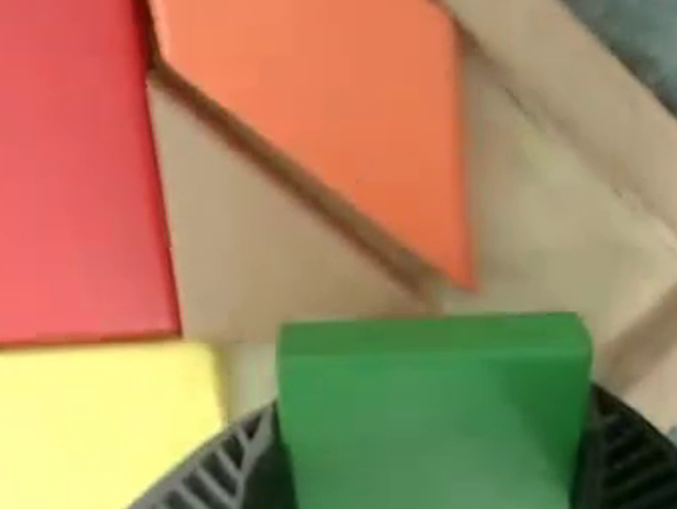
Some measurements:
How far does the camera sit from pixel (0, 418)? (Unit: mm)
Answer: 128 millimeters
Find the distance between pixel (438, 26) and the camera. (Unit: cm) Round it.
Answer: 11 centimeters
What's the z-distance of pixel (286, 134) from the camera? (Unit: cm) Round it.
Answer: 11 centimeters
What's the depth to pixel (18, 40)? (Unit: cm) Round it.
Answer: 11 centimeters
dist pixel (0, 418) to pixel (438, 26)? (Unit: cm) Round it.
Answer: 8 centimeters
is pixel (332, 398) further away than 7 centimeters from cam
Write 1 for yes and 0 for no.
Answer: 1
